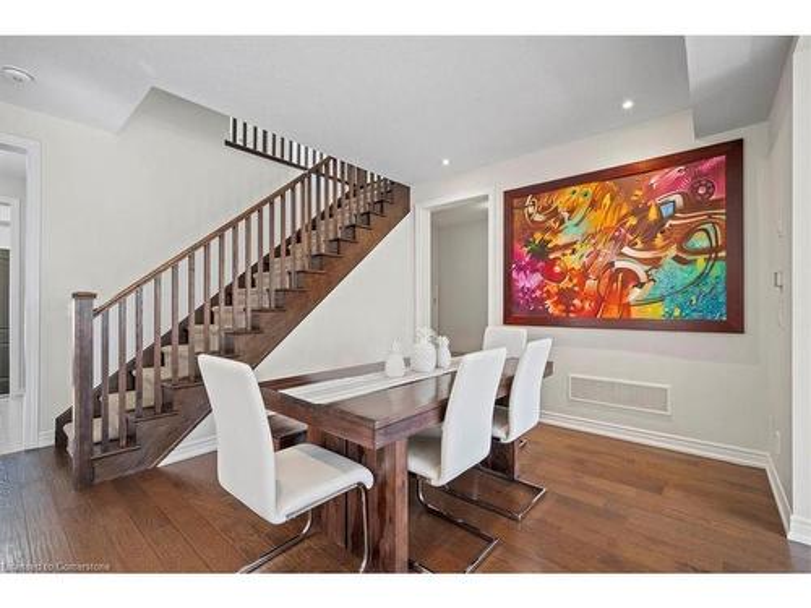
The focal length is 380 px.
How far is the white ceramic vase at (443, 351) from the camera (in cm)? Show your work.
Endpoints: (443, 335), (444, 368)
Real size ≈ 22.0 cm
Size in the image = sqrt((444 - 443)^2 + (368 - 335)^2) = 33 px
Distance from the camera = focal length * real size / size in the image = 380 * 22.0 / 33 = 253.3 cm
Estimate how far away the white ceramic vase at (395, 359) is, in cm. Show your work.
Endpoints: (394, 340), (394, 377)
Real size ≈ 21.7 cm
Size in the image = 377 - 340 = 37 px
Distance from the camera = focal length * real size / size in the image = 380 * 21.7 / 37 = 222.9 cm
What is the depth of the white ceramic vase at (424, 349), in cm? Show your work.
Endpoints: (423, 326), (423, 372)
Real size ≈ 28.6 cm
Size in the image = 372 - 326 = 46 px
Distance from the camera = focal length * real size / size in the image = 380 * 28.6 / 46 = 236.3 cm
